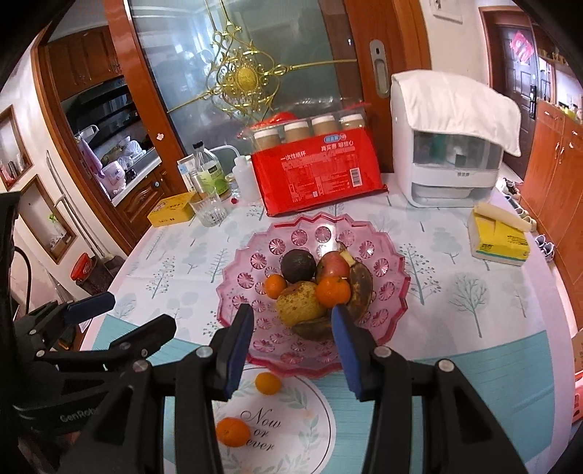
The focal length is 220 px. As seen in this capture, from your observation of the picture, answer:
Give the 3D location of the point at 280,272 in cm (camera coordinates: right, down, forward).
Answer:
(-2.1, 3.8, 38.9)

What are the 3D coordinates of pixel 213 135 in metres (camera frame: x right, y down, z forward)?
(-0.254, -0.369, 0.615)

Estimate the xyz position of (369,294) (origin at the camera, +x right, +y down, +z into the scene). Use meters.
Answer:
(0.104, 0.058, 0.283)

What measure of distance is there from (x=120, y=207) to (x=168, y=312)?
1.212m

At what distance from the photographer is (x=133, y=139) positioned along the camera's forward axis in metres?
1.535

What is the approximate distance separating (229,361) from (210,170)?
61.6 cm

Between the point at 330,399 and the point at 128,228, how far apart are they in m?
1.470

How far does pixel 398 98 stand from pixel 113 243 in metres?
1.662

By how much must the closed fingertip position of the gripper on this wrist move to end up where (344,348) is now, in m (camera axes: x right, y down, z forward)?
(0.020, 0.002, -0.049)

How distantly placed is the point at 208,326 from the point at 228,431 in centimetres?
19.5

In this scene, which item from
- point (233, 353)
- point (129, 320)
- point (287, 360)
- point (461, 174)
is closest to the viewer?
point (233, 353)

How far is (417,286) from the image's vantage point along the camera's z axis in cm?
32.4

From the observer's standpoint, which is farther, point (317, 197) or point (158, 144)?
point (158, 144)

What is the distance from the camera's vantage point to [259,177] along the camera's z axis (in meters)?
0.476

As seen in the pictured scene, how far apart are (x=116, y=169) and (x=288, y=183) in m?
1.426

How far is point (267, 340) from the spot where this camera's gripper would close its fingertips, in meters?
0.183

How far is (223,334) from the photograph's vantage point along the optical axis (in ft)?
0.270

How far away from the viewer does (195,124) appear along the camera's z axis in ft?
1.930

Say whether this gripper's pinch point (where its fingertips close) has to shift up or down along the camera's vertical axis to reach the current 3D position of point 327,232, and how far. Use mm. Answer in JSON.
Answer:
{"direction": "up", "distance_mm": 69}

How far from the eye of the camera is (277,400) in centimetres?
25.5

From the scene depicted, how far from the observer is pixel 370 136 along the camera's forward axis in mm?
440

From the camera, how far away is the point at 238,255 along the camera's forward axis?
37.0 cm

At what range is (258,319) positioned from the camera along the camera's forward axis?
12.70 inches

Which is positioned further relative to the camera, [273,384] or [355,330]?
[273,384]

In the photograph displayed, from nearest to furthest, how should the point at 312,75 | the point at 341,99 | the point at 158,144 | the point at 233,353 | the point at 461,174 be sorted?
1. the point at 233,353
2. the point at 461,174
3. the point at 312,75
4. the point at 341,99
5. the point at 158,144

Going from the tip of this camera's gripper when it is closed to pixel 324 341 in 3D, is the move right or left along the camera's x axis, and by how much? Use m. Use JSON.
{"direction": "right", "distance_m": 0.041}

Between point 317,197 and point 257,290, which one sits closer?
point 257,290
